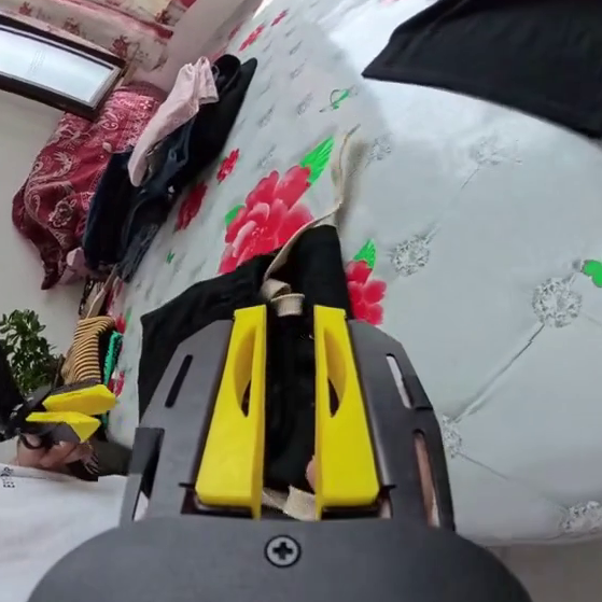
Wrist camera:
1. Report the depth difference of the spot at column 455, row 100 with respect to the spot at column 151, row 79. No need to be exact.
Depth difference is -1275 millimeters.
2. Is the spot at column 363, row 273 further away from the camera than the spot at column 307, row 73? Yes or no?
No.
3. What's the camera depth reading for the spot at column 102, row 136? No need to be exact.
1395 millimeters from the camera.
